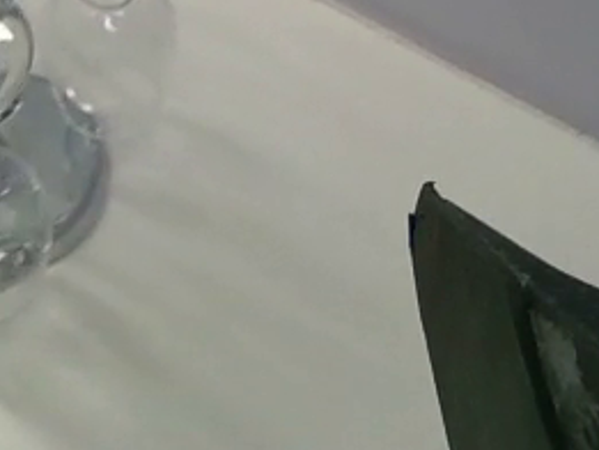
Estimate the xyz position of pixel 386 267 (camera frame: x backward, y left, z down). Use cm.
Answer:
(-55.1, -5.1, 2.4)

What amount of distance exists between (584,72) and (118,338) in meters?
0.34

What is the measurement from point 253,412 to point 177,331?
0.200 ft

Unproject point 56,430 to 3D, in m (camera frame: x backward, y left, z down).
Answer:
(-0.477, 0.128, 0.107)

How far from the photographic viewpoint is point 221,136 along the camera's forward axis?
0.58 metres

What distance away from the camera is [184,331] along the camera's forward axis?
514 millimetres

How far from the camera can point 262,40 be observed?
63.1cm

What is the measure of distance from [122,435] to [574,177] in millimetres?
327

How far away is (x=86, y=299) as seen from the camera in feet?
1.69

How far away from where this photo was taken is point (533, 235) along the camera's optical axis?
22.64 inches

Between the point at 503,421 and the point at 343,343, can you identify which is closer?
the point at 503,421

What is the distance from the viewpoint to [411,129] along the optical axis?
23.88 inches

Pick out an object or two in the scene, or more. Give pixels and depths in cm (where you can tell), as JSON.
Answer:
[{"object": "tabletop", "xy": [299, 308], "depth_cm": 53.0}, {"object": "wine glass rack", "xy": [51, 175]}]

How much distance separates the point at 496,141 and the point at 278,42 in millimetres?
163

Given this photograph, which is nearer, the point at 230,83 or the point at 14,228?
the point at 14,228

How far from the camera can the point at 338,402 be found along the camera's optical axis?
50.5cm

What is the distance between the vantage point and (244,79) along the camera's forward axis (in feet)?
2.00

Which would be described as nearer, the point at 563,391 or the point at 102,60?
the point at 563,391
